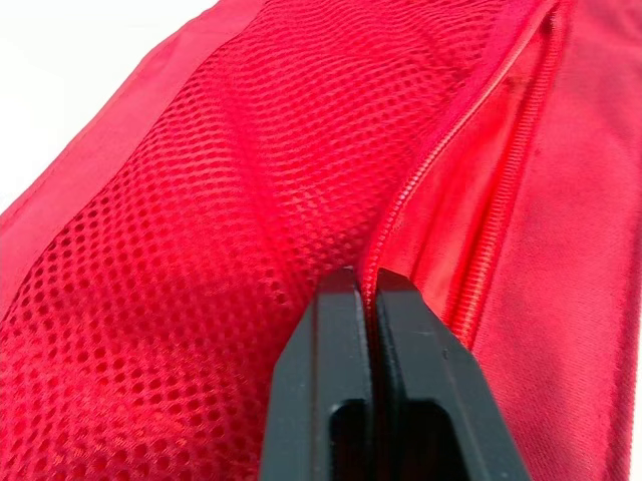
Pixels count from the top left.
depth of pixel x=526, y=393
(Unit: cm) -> approximately 8 centimeters
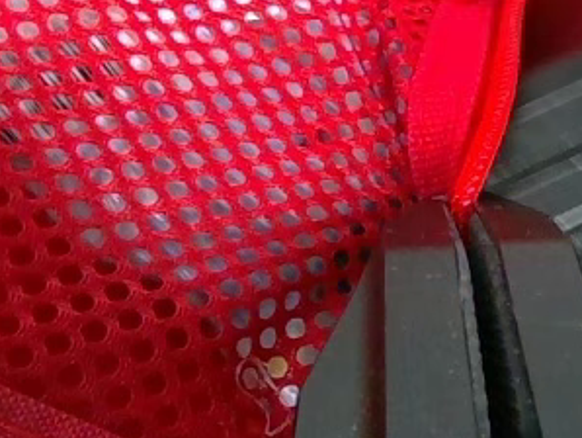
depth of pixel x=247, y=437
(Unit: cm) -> approximately 10 centimeters
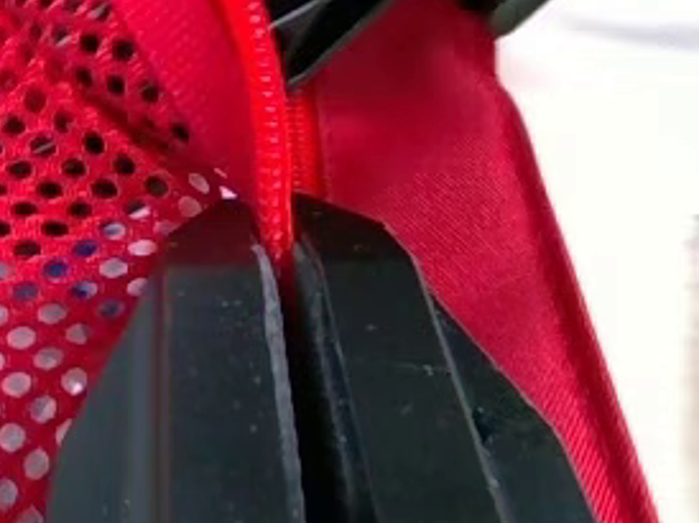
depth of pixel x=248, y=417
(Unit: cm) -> approximately 6 centimeters
